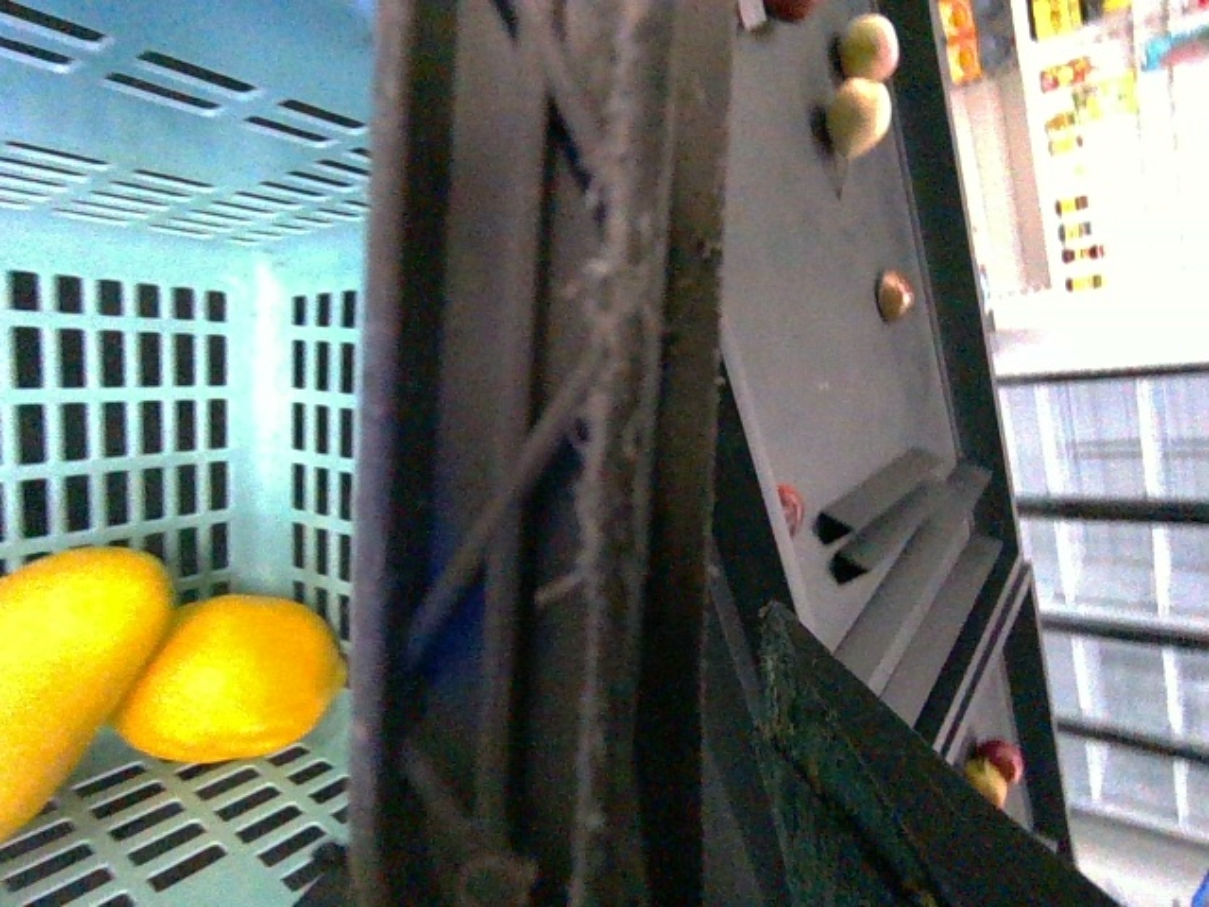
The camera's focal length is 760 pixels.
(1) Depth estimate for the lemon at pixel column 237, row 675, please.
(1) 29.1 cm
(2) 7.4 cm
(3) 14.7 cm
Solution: (1) 29.1 cm
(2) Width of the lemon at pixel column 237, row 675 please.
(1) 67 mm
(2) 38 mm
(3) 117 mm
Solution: (1) 67 mm
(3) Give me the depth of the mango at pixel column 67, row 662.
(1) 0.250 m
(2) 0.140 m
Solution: (1) 0.250 m
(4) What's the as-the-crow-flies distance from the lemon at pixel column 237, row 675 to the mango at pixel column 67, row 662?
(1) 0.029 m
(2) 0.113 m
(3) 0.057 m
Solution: (3) 0.057 m
